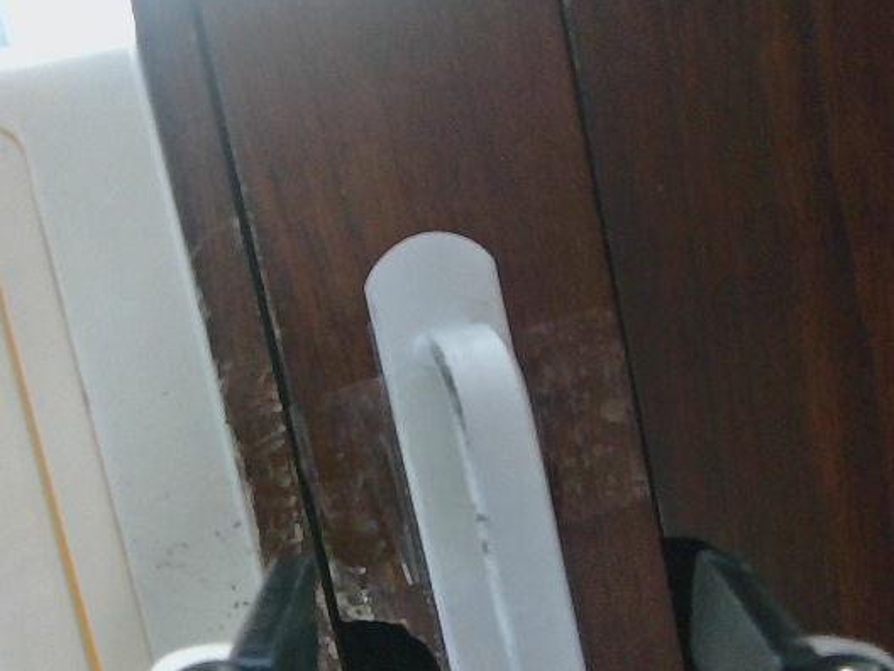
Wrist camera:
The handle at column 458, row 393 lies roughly 0.039 metres from the fingertips.
